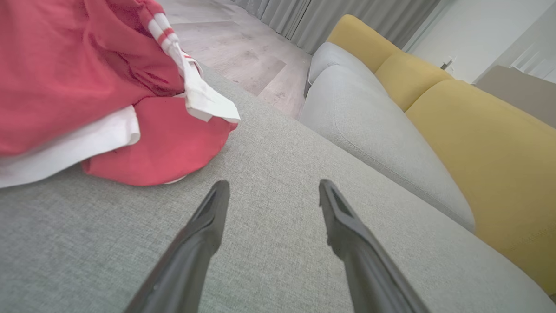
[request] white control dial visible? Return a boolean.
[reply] false
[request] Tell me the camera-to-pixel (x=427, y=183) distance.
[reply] approximately 62.2 cm
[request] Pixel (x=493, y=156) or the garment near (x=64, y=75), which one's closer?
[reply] the garment near (x=64, y=75)
